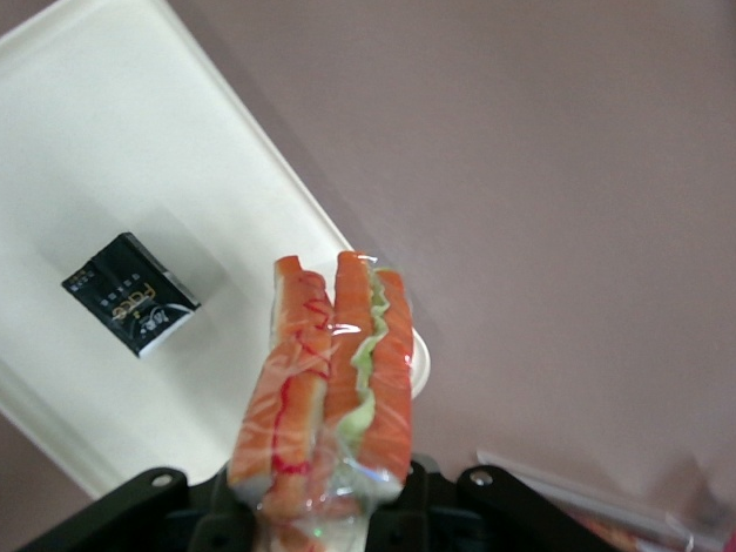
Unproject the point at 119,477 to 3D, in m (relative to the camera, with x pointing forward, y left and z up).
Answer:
(0.346, 0.192, -0.155)

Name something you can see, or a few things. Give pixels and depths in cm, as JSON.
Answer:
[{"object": "tray", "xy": [95, 146], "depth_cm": 31.9}, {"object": "sandwich", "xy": [330, 381], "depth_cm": 10.9}]

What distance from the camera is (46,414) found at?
33.2cm

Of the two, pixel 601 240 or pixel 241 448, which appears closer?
pixel 241 448

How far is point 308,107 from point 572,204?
0.244 meters

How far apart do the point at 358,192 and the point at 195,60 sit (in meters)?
0.152

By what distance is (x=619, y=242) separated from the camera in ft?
1.362

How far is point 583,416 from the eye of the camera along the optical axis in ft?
1.403

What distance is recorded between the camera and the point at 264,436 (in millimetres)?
98

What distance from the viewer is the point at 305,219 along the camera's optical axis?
354 millimetres

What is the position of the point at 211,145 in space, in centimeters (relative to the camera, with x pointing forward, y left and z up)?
(33.5, 11.6, 9.7)

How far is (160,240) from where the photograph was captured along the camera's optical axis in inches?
13.18

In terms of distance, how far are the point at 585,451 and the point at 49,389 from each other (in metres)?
0.463

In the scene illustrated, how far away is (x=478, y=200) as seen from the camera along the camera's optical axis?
1.258 feet

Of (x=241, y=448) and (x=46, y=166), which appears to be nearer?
(x=241, y=448)

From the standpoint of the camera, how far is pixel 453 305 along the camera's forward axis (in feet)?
1.278

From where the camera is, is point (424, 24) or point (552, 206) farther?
point (552, 206)

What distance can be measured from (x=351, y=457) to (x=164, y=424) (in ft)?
1.000
